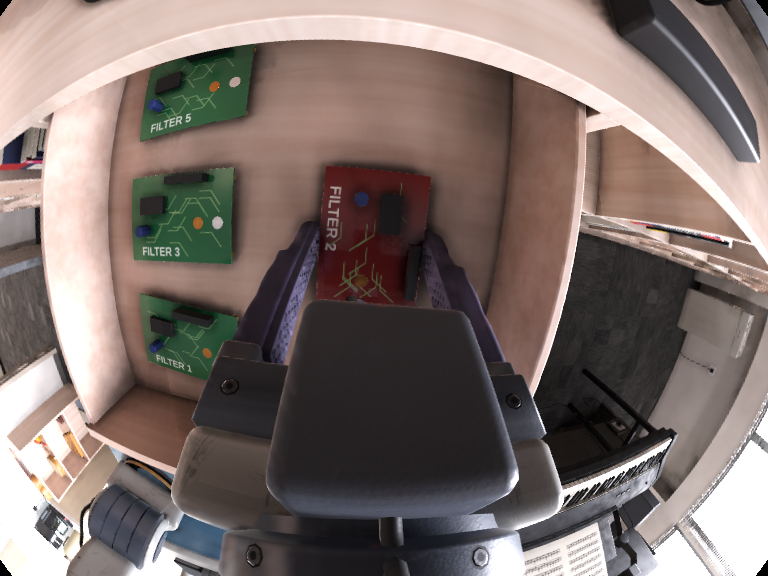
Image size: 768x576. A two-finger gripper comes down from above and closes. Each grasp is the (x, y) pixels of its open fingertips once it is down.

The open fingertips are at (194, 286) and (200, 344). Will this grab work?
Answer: Yes

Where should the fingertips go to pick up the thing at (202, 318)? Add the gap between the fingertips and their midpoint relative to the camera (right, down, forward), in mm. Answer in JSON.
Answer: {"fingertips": [[193, 296], [195, 334]], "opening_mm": 28, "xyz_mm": [-130, 19, 164]}

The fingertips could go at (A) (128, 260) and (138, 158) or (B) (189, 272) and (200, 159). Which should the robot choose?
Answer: B

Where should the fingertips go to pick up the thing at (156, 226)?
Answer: [[181, 276], [182, 156]]

